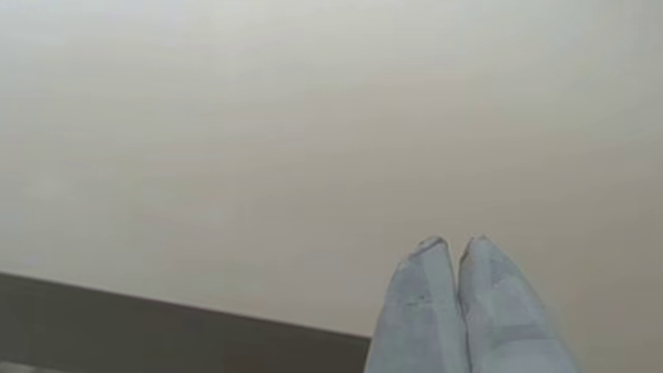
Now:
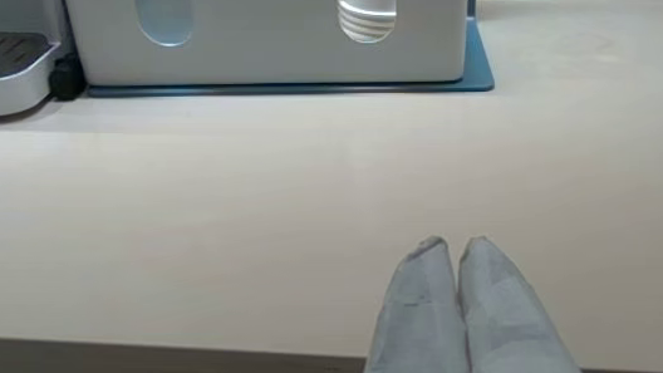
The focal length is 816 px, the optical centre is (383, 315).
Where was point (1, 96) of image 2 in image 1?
out of view
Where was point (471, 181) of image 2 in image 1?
[334, 102]
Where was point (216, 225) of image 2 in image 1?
[67, 120]
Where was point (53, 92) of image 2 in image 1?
out of view
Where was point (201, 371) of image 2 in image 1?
[46, 299]
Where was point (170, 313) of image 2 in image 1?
[15, 233]
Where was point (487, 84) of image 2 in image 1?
out of view
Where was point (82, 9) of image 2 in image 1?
out of view
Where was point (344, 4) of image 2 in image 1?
out of view
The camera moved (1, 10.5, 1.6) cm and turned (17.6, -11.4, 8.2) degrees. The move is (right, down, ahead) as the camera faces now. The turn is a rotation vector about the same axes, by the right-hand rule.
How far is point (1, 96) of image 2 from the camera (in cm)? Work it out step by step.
Match in image 1: out of view, so can't triangulate
Depth ≈ 55.4 cm
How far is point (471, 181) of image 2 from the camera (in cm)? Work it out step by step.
Match in image 1: (334, 102)
Lens distortion: small
Without the rotation = (334, 102) rotated by (-17.6, 11.4, -8.2) degrees = (485, 354)
Parallax in y = 354 - 181 = 173 px
Pixels from centre = 354 - 315 = 39 px
Depth = (focal length * move down - pixels from centre * move ahead) / parallax = (816 * 10.5 - 39 * 1.6) / 173 = (8568 - 62.4) / 173 = 8505.6 / 173 = 49.2 cm
